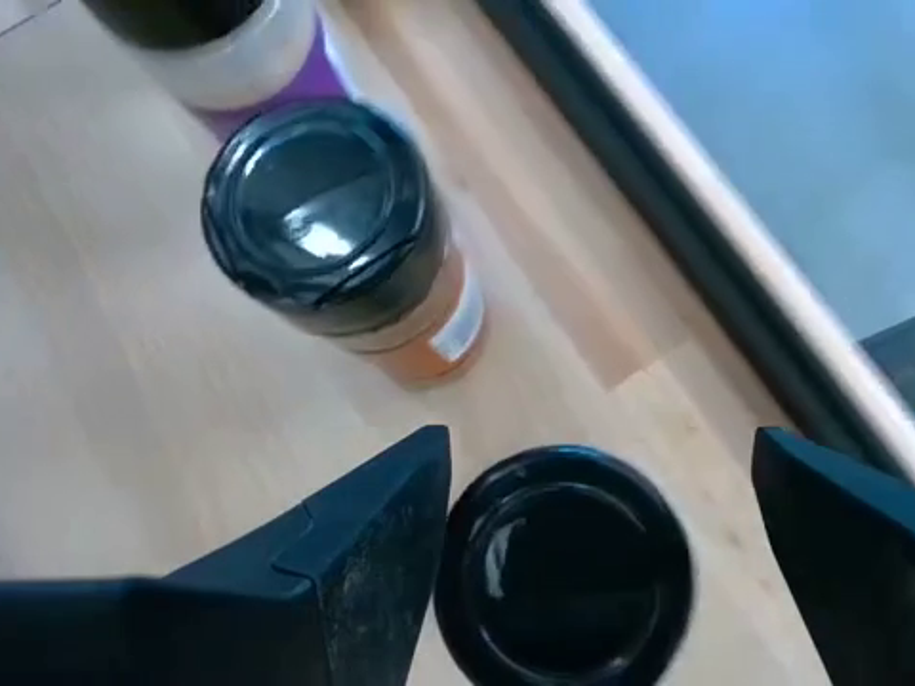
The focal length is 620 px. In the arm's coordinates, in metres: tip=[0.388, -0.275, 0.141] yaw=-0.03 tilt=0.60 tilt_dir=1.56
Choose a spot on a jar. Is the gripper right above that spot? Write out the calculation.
Jar: pixel (241, 56)
Going straight down, the gripper lands at: (605, 451)
Gap right in the image ≈ -0.083 m
Gap up in the image ≈ 0.093 m
Image right, in the arm's axes = (cos(yaw), sin(yaw)) = (cos(-0.03), sin(-0.03)) = (1.000, -0.030)
Image up, in the arm's axes = (-sin(yaw), cos(yaw)) = (0.030, 1.000)
Move = gap right × image right + gap up × image up = -0.083 × (1.000, -0.030) + 0.093 × (0.030, 1.000) = (-0.080, 0.095) m
Goal = tip + move = (0.388, -0.275) + (-0.080, 0.095) = (0.308, -0.180) m
Length of the move = √((-0.080)² + 0.095²) = 0.124 m
Lined up (within 0.02 m)? 0.124 ≥ 0.02, so no
